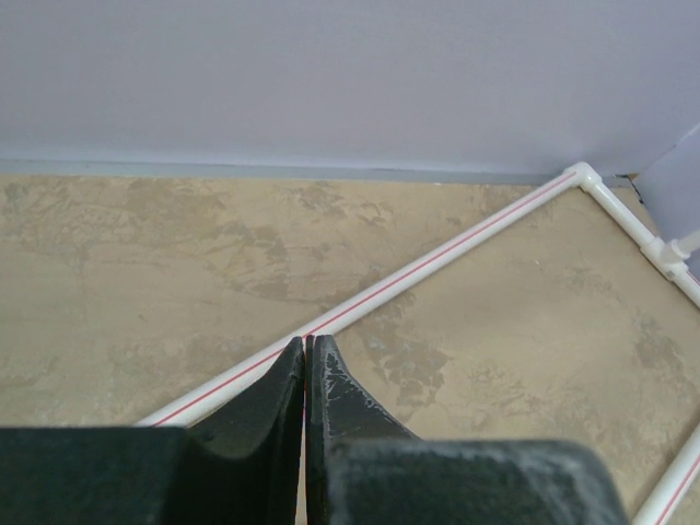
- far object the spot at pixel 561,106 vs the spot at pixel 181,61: spot at pixel 561,106
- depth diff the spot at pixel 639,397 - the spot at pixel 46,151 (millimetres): 84
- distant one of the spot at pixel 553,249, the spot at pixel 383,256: spot at pixel 553,249
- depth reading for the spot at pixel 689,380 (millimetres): 661
